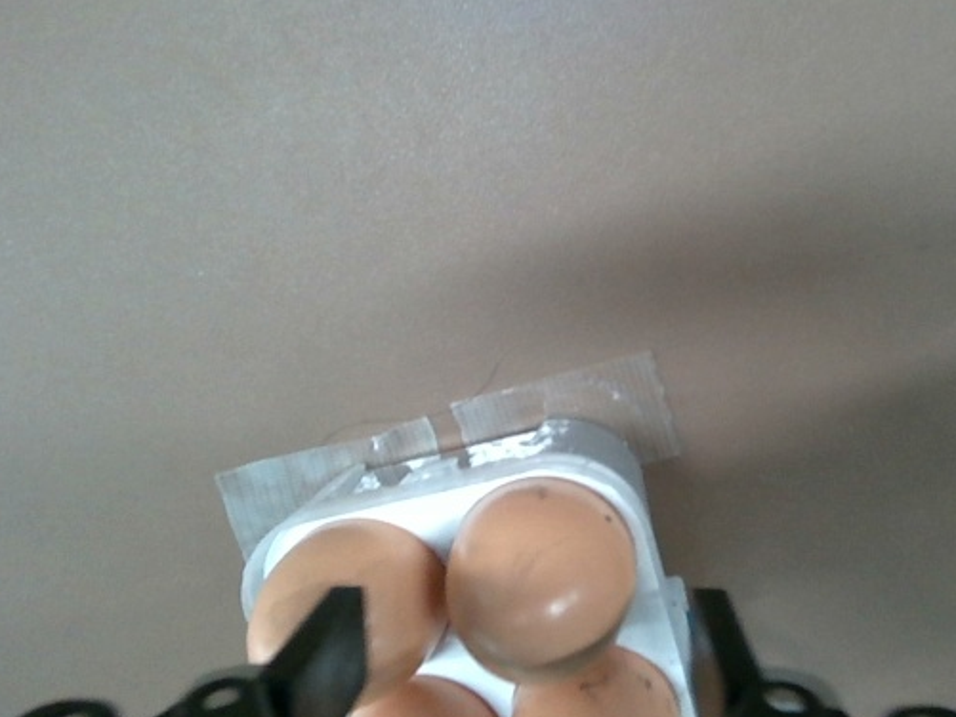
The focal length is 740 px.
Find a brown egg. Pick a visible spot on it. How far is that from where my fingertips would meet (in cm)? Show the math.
Where the fingertips would meet: pixel (530, 618), depth: about 16.4 cm
Brown egg: pixel (542, 576), depth: about 15.3 cm
Forward = object depth - fingertip depth = 15.3 - 16.4 = -1.1 cm
Right of the fingertips: about 0.3 cm
Down from the fingertips: about -1.3 cm
Straight-line distance = sqrt(forward^2 + right^2 + down^2) = sqrt((-1.1)^2 + 0.3^2 + (-1.3)^2) = 1.7 cm
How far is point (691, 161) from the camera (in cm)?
18.3
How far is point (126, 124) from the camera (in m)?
0.191
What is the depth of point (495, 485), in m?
0.170
